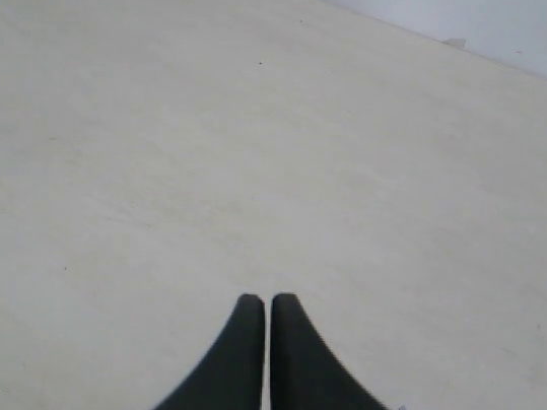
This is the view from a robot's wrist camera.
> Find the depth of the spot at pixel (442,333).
Around 28.5 centimetres.
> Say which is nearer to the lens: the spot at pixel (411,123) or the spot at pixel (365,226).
The spot at pixel (365,226).
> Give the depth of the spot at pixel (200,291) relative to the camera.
Around 29.4 centimetres.
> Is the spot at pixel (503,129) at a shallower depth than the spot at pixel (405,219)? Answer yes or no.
No.
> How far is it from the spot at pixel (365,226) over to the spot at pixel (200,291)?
Around 11.8 centimetres.
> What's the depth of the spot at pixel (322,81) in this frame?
Around 44.4 centimetres.
